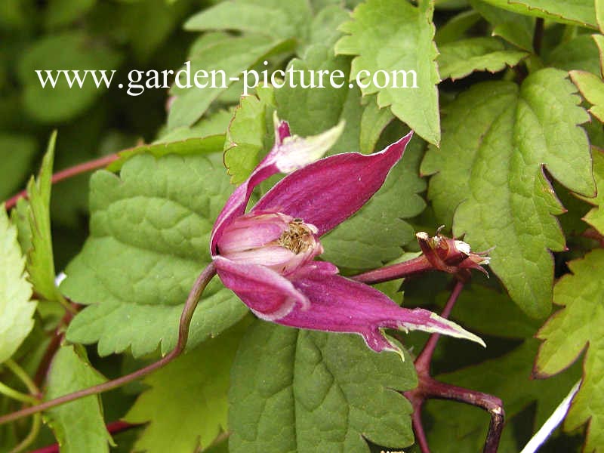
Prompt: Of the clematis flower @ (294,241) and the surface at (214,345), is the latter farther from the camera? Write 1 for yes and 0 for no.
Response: 1

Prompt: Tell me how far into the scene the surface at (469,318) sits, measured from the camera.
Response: about 26.6 centimetres

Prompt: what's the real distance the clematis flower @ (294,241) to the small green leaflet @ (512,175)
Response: about 5.4 centimetres

